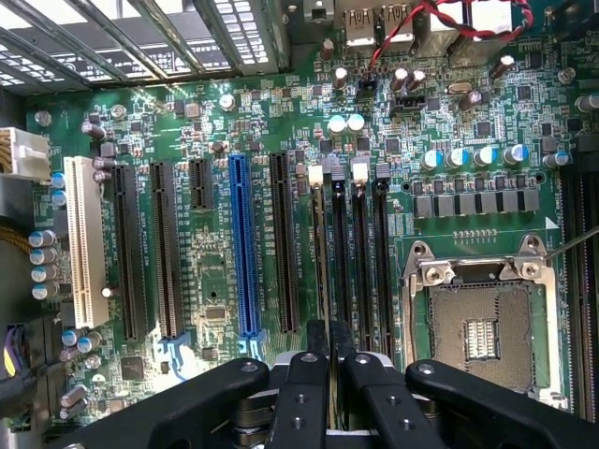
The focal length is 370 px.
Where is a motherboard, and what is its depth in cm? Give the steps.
Pixel: (269, 203)
Edge pixels: (54, 232), (563, 218)
Apparent size = √((563 - 54)² + (232 - 218)²) = 509 px
True size ≈ 26.6 cm
Depth = focal length × true size / apparent size = 370 × 26.6 / 509 = 19.3 cm
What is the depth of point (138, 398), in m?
0.198
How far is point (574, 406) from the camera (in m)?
0.186
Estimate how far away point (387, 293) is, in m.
0.187
